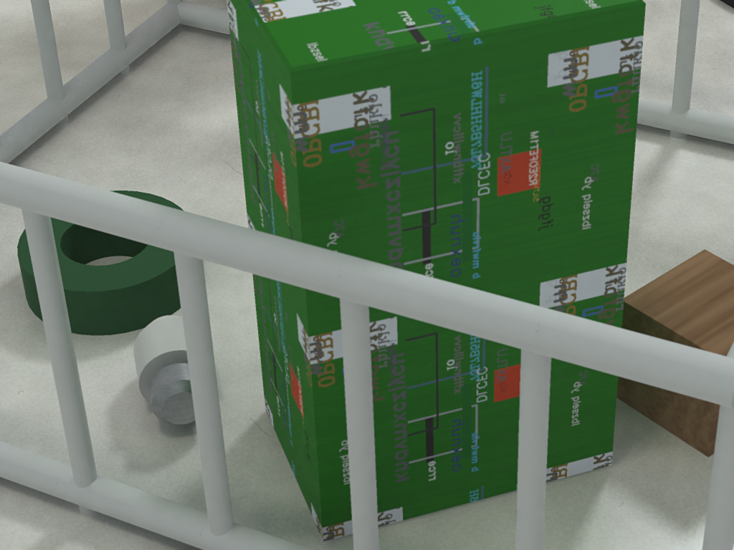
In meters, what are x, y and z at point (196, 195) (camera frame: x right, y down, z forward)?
(-0.066, -0.031, 0.633)

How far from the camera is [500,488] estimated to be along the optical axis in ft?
1.618

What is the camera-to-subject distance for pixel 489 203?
43.0 centimetres

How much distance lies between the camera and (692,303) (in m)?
0.504

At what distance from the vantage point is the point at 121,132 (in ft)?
2.209

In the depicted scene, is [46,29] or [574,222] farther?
[46,29]

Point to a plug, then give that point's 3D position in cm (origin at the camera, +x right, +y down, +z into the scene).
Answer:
[165, 370], at (-6.3, 3.0, 51.6)

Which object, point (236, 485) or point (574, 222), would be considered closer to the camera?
point (574, 222)

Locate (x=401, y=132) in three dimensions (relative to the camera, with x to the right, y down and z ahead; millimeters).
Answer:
(9, -35, 408)

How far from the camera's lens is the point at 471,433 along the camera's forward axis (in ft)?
1.562

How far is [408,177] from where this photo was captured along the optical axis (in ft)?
1.367

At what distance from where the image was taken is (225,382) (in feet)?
1.780

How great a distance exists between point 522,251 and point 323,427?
0.243 feet

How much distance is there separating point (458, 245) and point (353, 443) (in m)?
0.060

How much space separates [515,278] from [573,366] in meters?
0.041

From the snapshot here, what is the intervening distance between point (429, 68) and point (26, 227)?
11.7 cm

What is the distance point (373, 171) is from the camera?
16.22 inches

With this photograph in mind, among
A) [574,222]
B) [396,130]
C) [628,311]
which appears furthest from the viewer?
[628,311]
